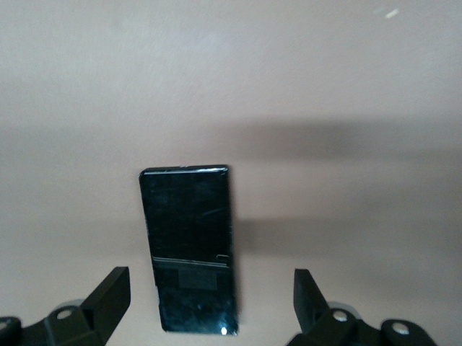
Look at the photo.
- fingertip distance (the black phone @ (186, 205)): 7.6 centimetres
